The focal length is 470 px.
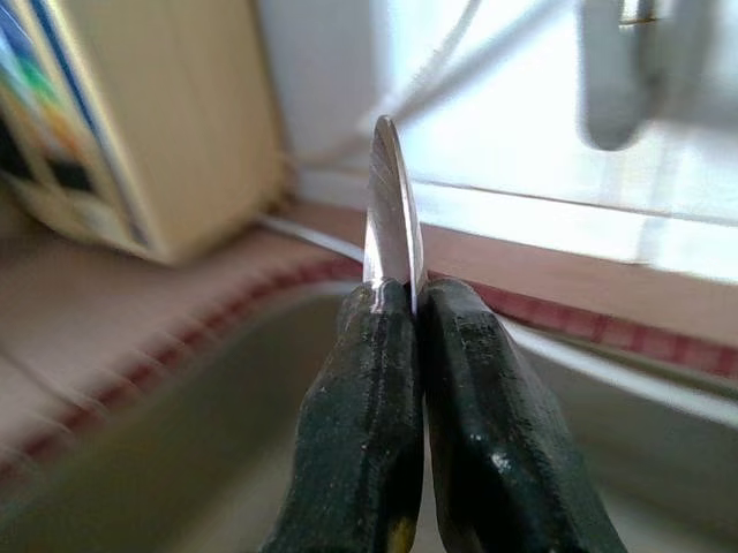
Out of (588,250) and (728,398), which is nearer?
(728,398)

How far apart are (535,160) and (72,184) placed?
1.102ft

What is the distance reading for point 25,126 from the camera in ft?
1.109

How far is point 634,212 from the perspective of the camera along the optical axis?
295mm

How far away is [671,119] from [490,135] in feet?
0.351

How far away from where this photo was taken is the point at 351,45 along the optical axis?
0.346m

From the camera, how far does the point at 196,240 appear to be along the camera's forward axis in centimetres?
37.0

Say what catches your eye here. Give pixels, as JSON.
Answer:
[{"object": "spoon", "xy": [392, 218]}]

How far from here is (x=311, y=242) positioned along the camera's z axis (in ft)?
1.229

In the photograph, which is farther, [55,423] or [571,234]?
[571,234]

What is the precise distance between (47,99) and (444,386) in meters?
0.352

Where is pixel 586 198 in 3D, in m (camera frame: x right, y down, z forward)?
(0.146, -0.047, 0.308)

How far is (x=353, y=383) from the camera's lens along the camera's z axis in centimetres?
6.3

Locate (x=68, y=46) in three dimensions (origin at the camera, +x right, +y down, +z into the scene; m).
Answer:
(-0.174, -0.129, 0.267)

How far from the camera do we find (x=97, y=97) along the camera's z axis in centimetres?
28.3

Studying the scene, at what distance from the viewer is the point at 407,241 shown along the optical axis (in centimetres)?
9.8

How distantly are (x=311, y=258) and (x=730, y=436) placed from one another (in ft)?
0.912

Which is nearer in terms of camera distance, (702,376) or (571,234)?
(702,376)
